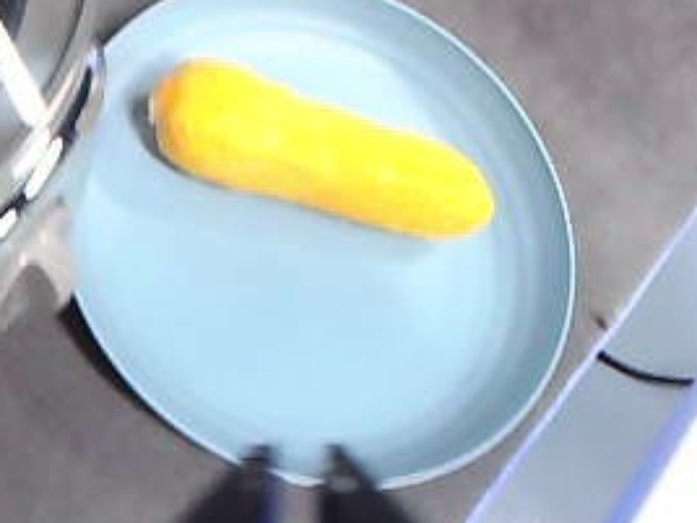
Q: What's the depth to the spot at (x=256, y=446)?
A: 0.400 metres
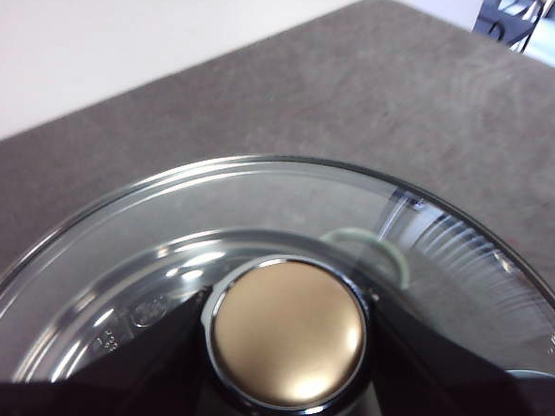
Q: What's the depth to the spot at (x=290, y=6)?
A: 0.781 metres
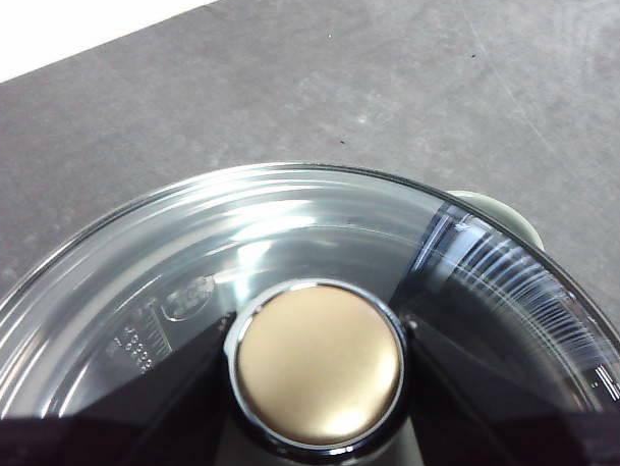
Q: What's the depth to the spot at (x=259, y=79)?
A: 0.495 metres
